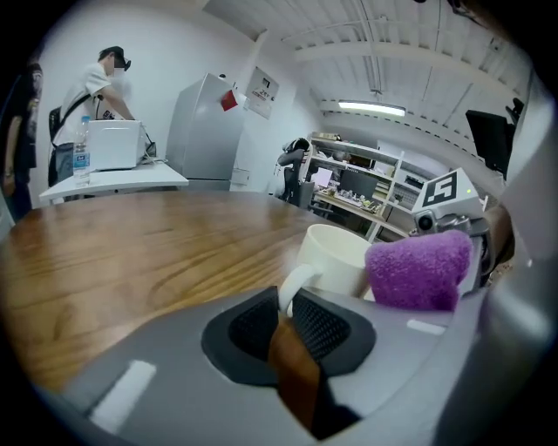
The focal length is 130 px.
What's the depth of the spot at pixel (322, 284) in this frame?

10.7 centimetres

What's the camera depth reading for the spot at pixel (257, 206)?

50.7 centimetres

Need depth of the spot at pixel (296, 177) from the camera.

138.1 centimetres

